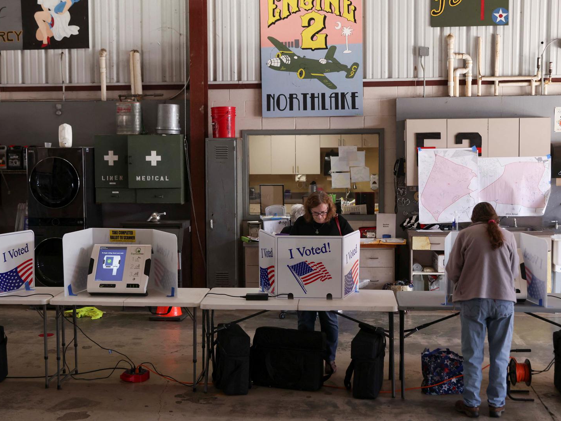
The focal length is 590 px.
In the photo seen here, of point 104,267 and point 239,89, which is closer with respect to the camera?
point 104,267

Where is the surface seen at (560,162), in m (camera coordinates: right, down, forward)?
(3.01, -0.51, 6.30)

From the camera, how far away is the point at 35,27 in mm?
7306

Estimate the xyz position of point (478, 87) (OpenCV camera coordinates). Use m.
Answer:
(2.24, -1.39, 6.63)

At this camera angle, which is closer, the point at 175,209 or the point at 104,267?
the point at 104,267

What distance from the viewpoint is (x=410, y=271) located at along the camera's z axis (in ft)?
21.4

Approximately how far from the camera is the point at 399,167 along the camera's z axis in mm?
6690

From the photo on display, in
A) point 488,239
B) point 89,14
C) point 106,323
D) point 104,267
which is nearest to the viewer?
point 488,239

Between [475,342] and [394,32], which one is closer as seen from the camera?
[475,342]

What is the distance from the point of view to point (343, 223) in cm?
449

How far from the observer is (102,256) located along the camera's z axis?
4.36 m

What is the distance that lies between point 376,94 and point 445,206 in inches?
60.1

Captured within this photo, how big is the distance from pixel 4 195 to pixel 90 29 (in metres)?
2.28

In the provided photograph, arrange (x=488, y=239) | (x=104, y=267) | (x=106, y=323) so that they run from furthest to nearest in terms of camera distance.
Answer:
(x=106, y=323)
(x=104, y=267)
(x=488, y=239)

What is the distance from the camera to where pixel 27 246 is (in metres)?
4.57

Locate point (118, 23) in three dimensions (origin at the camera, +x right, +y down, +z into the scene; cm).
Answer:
(-196, -227, 720)

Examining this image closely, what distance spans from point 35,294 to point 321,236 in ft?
7.15

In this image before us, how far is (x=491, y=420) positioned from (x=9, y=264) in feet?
11.6

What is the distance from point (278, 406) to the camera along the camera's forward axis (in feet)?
13.0

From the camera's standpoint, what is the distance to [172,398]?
13.6 feet

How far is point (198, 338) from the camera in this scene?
219 inches

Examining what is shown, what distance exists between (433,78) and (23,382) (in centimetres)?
517

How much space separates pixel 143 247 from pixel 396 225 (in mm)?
3429
